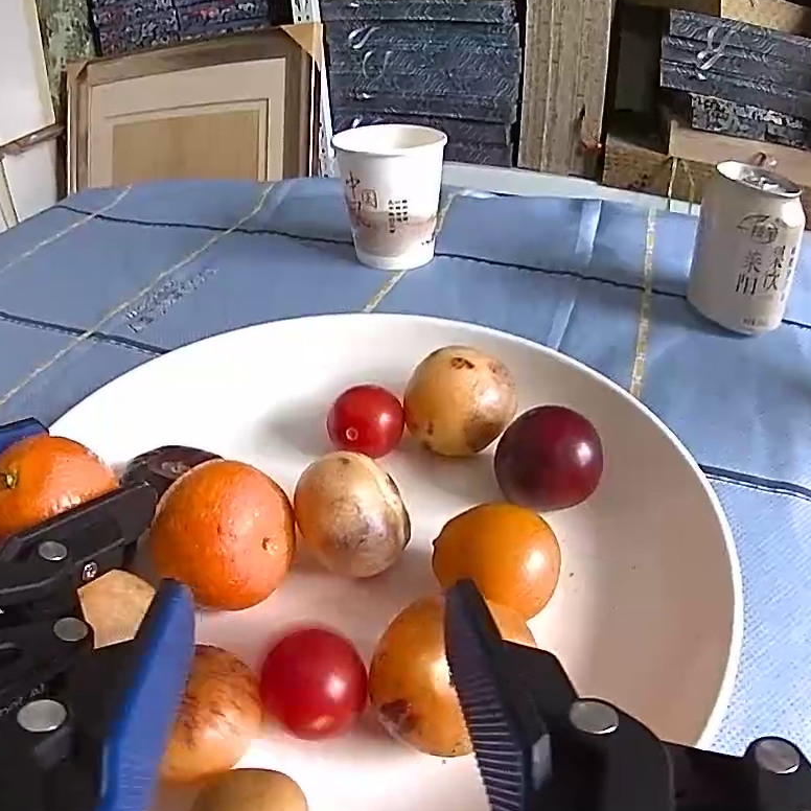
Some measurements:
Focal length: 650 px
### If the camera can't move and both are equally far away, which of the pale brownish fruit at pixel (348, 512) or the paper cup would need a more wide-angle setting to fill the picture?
the paper cup

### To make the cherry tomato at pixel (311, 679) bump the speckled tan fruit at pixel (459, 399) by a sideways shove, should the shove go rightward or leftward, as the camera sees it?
rightward

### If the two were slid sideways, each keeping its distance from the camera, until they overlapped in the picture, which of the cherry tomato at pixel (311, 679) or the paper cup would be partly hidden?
the paper cup

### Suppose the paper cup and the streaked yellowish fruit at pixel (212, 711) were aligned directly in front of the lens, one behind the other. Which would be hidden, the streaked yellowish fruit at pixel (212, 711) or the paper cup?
the paper cup

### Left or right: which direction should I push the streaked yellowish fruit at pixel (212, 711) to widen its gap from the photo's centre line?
left

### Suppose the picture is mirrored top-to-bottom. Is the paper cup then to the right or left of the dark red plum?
left

